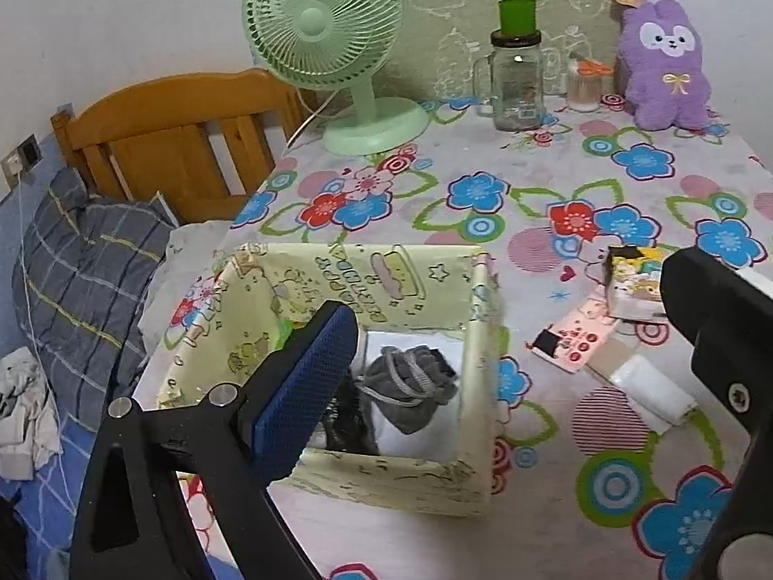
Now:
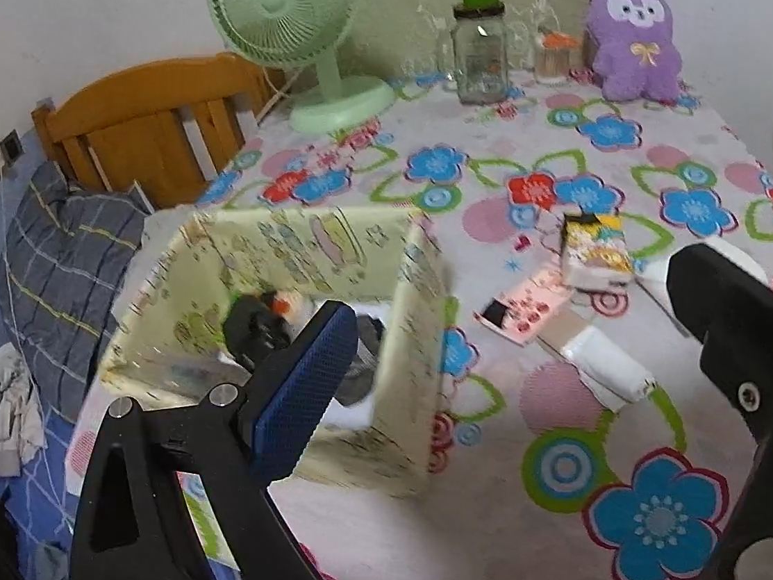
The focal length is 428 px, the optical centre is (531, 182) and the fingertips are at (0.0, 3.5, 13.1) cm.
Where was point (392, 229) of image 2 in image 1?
[455, 267]
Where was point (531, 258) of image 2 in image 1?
[577, 289]
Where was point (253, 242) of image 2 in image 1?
[307, 274]
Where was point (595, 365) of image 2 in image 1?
[641, 391]
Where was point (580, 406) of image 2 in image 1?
[629, 429]
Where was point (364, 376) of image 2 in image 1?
[426, 405]
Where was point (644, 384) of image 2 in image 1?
[687, 408]
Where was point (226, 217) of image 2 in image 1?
[278, 249]
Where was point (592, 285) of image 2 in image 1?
[637, 315]
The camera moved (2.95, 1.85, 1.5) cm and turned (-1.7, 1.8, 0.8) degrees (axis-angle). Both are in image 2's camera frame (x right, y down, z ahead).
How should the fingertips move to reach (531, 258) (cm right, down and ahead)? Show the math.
In image 1: (577, 289)
Lens distortion: small
With the camera's turn undone = (577, 289) rotated by (1.7, -1.8, -0.8) degrees = (565, 275)
Shift in x = 565 - 531 = 34 px
Pixels from centre = 565 - 531 = 34 px
Depth = (focal length * move right - pixels from centre * move ahead) / shift = (428 * 2.95 - 34 * 1.5) / 34 = (1262.6 - 51) / 34 = 1211.6 / 34 = 35.6 cm
Right of the camera = (x - centre x) * depth / focal length = (531 - 531) * 35.6 / 428 = 0.0 cm
Down from the camera = (y - centre y) * depth / focal length = (258 - 182) * 35.6 / 428 = 6.3 cm
From the fingertips = (right, down, depth) - fingertips = (0.0, 6.3, 35.6) - (0.0, 3.5, 13.1) = (0.0, 2.8, 22.5) cm
Between the fingers? no
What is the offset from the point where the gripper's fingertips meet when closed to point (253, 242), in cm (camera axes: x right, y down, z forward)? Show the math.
In image 1: (307, 274)
Lens distortion: too large to triangulate
Estimated depth: about 26.1 cm
Right of the camera: about -20.2 cm
Down from the camera: about 4.4 cm
From the fingertips = (right, down, depth) - fingertips = (-20.2, 4.4, 26.1) - (0.0, 3.5, 13.1) = (-20.2, 0.9, 13.0) cm
Between the fingers? no
